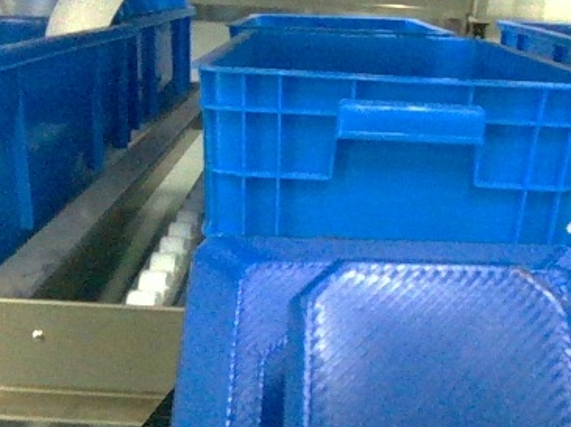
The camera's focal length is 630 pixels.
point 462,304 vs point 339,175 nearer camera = point 462,304
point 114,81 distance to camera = 0.779 metres
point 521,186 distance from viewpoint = 0.467 metres
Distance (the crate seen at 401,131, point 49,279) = 0.273 metres
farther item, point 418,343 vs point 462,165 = point 462,165
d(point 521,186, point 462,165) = 0.049 metres
